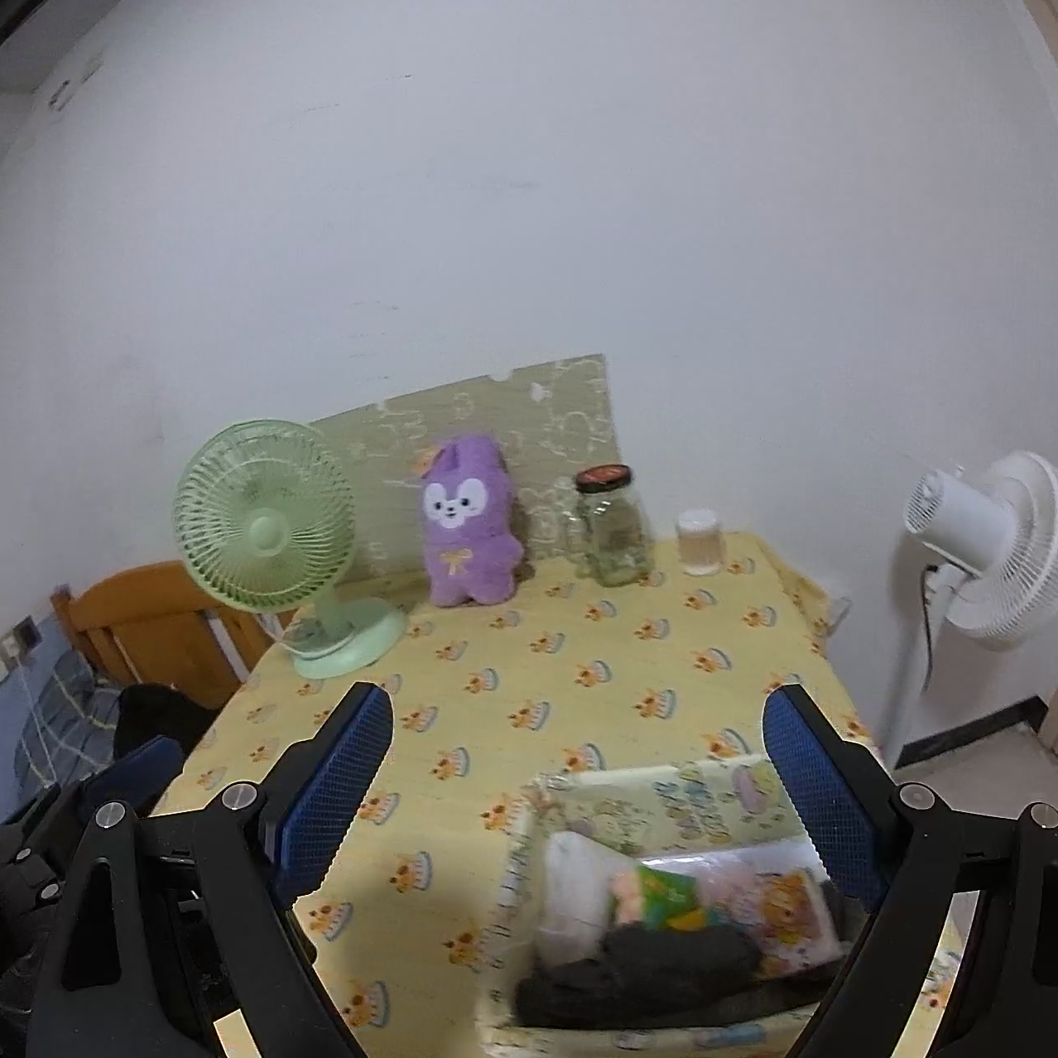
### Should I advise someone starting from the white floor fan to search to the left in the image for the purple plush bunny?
Yes.

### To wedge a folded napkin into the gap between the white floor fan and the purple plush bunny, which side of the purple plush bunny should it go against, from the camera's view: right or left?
Right.

